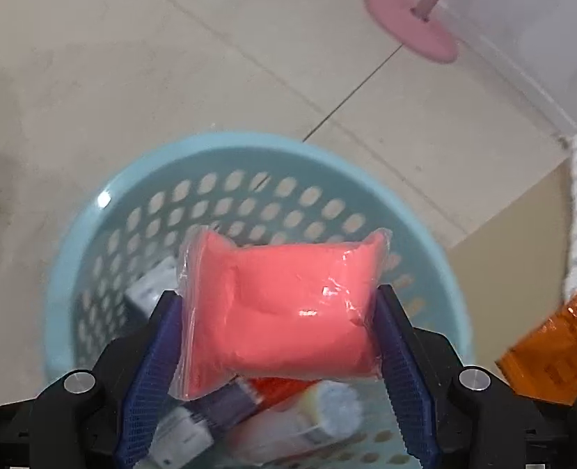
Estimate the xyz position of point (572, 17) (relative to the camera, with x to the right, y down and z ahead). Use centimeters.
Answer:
(100.3, -72.3, 111.7)

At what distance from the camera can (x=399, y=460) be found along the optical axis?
0.825 feet

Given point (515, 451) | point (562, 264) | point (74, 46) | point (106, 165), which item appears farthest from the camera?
point (74, 46)

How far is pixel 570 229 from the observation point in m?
0.303

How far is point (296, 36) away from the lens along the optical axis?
0.975m

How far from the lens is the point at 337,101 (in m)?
0.902

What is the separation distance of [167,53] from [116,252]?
2.091 ft

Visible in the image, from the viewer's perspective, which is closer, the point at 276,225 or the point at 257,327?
the point at 257,327

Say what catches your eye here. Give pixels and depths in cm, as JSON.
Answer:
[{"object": "bottle", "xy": [301, 417], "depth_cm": 30.7}, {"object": "pink plastic packet", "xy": [283, 309], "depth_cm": 12.4}, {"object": "light blue perforated trash basket", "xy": [78, 261], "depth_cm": 21.2}]

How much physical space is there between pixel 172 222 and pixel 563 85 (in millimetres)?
1569

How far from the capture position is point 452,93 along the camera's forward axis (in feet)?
3.735

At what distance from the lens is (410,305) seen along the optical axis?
322mm

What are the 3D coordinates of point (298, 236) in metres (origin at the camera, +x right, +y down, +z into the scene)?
(0.009, 0.002, 0.365)

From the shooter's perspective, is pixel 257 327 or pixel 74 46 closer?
pixel 257 327

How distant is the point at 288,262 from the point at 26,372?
1.549 feet

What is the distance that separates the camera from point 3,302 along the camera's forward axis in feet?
1.515

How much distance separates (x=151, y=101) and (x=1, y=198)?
31.7 cm

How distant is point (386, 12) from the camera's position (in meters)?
1.207
